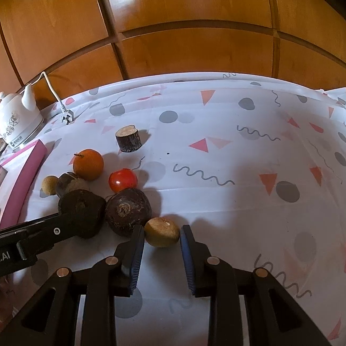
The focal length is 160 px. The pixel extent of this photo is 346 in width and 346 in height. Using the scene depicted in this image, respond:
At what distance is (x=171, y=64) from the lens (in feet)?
1.102

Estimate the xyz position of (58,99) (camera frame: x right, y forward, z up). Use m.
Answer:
(-0.259, 0.282, 0.179)

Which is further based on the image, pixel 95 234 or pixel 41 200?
pixel 41 200

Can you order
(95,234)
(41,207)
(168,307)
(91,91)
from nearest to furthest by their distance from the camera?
(168,307), (95,234), (41,207), (91,91)

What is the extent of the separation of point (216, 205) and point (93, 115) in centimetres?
28.7

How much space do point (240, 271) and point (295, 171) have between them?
0.157 metres

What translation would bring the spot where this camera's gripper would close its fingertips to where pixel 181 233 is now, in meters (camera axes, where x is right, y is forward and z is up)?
(0.014, -0.014, 0.003)

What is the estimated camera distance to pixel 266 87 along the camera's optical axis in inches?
12.06

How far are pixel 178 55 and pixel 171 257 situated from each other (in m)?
0.400

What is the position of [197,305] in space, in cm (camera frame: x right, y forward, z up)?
(2.1, 9.1, -9.7)

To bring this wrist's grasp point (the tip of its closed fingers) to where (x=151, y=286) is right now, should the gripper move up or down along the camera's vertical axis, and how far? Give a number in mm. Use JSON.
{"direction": "down", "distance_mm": 41}

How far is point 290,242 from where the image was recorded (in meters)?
0.110

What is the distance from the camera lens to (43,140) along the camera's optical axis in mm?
278

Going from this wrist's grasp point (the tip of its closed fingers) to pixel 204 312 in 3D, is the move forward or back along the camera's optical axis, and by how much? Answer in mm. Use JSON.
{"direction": "back", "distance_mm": 40}

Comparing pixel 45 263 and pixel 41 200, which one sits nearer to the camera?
pixel 45 263

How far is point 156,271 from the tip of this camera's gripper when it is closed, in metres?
0.035

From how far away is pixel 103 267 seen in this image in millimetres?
66

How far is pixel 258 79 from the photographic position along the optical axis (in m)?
0.321

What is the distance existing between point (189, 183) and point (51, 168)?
218 millimetres

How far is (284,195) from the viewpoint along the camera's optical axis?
14.3cm

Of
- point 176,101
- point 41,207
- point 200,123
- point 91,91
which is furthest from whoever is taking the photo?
point 91,91

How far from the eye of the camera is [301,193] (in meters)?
0.140

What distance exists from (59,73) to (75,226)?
47.2cm

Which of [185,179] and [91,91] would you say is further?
[91,91]

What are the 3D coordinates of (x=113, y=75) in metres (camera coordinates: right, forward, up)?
(-0.151, 0.355, 0.261)

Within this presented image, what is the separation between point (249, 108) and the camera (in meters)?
0.248

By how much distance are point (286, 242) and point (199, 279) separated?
10.1 centimetres
